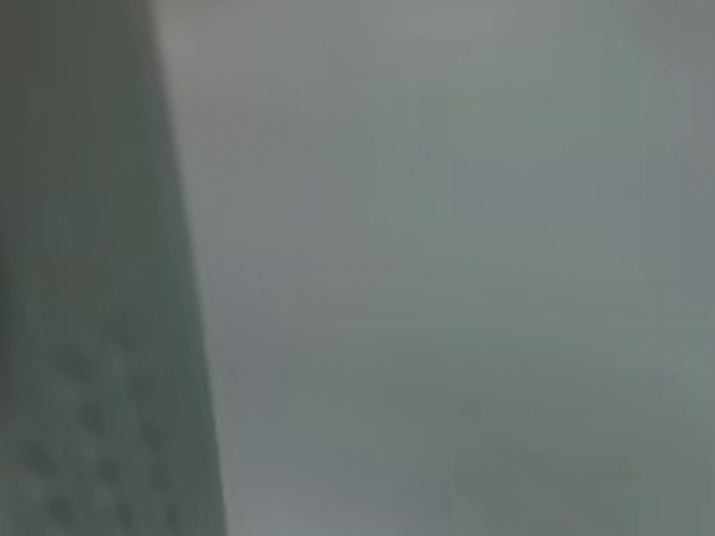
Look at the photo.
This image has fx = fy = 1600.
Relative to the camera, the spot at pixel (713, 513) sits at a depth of 27 cm.
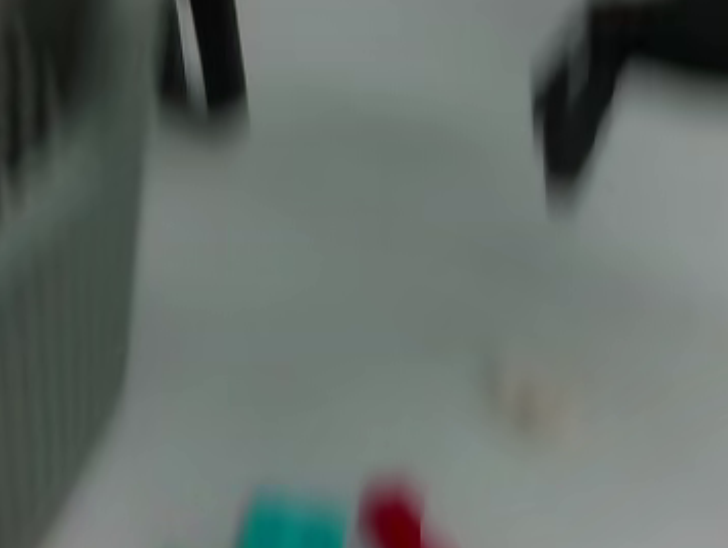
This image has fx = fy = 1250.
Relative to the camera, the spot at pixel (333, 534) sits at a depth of 38 cm.
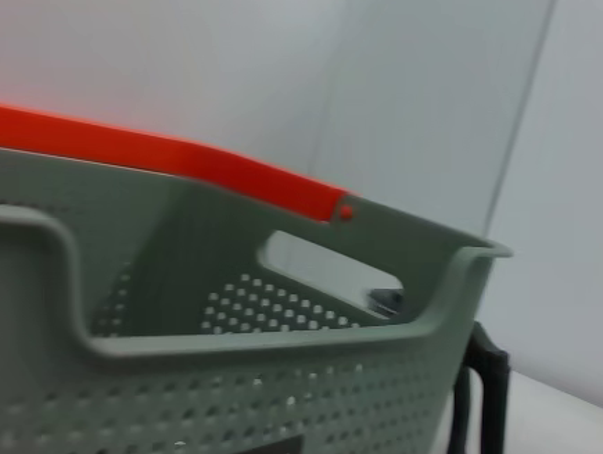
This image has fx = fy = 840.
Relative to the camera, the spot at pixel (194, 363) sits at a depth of 26 cm.
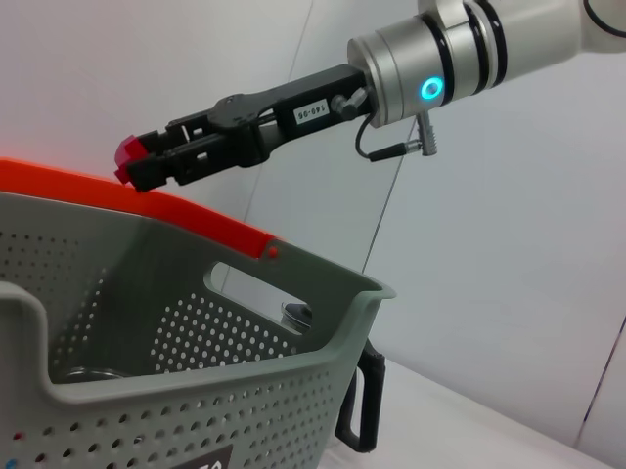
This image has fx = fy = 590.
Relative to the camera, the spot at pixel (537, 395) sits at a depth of 88 cm.
